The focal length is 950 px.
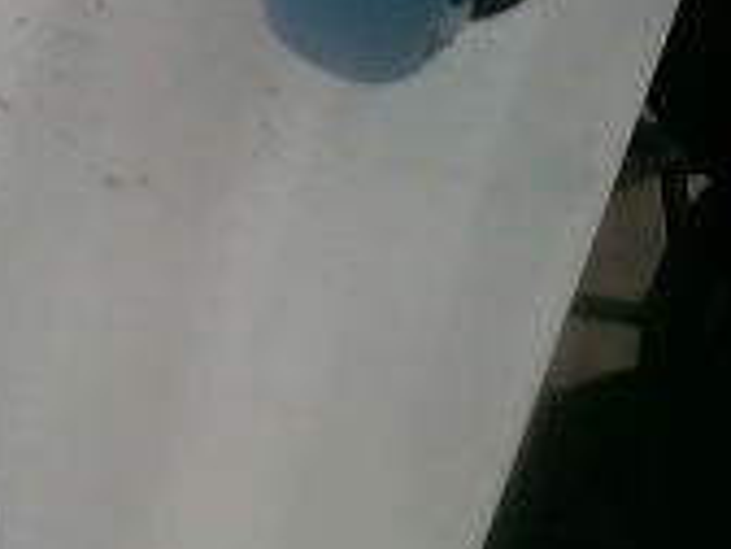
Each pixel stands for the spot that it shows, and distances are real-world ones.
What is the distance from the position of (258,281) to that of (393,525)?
99 millimetres

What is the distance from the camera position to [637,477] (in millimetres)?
408

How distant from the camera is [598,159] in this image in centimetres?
33.7

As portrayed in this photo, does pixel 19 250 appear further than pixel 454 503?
No

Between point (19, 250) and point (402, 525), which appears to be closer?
point (19, 250)

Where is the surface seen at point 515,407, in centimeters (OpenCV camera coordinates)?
(5.2, 4.7, 33.7)

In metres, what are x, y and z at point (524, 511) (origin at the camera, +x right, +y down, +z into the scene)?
(0.070, 0.106, 0.422)

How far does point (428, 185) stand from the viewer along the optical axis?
33.1cm

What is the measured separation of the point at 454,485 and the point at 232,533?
0.266 feet

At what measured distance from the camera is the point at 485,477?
337 mm

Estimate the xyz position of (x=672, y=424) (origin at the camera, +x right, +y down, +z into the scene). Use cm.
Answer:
(13.3, 6.7, 42.3)

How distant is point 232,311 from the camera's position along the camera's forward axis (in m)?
0.324

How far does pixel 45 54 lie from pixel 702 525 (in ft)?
1.062

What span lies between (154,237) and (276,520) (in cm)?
10.8

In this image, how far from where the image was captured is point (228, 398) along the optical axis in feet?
1.065

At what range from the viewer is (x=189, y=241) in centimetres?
32.1

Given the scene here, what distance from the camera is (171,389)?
322 mm

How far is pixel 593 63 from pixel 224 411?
0.568ft

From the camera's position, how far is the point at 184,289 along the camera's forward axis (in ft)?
1.055

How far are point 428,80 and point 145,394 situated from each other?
144 millimetres
